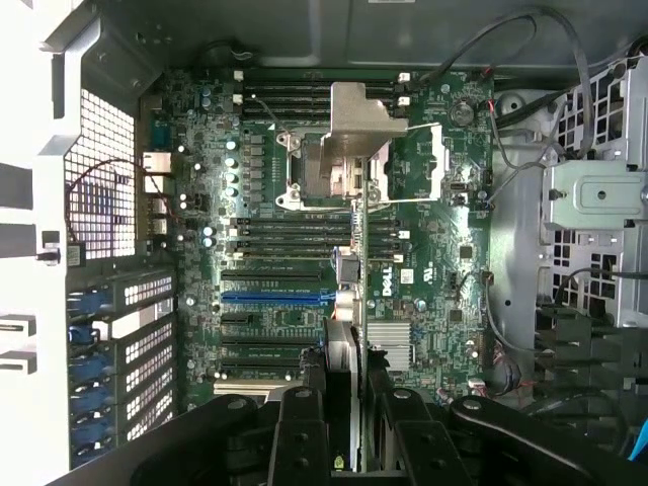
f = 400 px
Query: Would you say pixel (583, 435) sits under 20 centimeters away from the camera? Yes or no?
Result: No.
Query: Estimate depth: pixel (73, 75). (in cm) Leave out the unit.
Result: 22.5
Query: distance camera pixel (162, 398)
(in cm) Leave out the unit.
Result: 33.3
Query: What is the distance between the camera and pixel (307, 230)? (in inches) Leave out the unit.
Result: 14.1
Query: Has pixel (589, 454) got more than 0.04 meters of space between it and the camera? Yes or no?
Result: Yes.
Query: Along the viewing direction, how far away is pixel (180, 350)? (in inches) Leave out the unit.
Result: 14.4
